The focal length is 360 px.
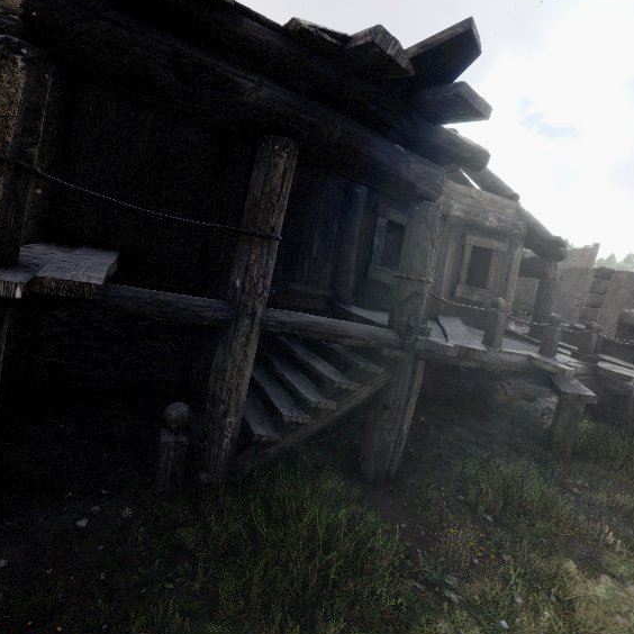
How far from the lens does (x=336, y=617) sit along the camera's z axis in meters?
2.99

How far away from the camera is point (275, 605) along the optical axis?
2.96m

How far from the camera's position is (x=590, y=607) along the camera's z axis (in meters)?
3.50

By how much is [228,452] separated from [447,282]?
20.4 feet

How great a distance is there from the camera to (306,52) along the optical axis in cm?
346

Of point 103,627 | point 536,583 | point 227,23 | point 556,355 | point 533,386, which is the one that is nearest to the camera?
point 103,627

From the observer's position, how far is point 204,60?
3.22 m

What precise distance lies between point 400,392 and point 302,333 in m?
1.67

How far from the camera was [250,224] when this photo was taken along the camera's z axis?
375 cm

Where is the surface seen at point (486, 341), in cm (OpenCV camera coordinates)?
(270, 39, 592)

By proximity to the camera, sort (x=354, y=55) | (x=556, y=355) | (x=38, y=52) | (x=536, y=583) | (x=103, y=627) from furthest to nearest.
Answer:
1. (x=556, y=355)
2. (x=536, y=583)
3. (x=354, y=55)
4. (x=38, y=52)
5. (x=103, y=627)

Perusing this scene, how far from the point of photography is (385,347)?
4764 mm

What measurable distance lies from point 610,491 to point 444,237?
17.8ft

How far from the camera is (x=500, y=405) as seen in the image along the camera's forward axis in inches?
369

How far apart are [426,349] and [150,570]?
3.74 metres

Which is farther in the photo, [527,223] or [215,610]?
[527,223]

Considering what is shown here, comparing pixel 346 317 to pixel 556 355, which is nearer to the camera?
pixel 346 317

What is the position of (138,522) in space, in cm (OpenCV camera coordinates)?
(-173, 198, 340)

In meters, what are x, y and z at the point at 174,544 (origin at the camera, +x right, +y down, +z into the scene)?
(-1.36, 2.17, 3.37)

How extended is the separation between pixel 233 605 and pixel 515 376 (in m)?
5.58

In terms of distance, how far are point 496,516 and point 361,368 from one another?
277cm

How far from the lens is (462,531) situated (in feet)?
14.3

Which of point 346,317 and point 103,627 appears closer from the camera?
point 103,627
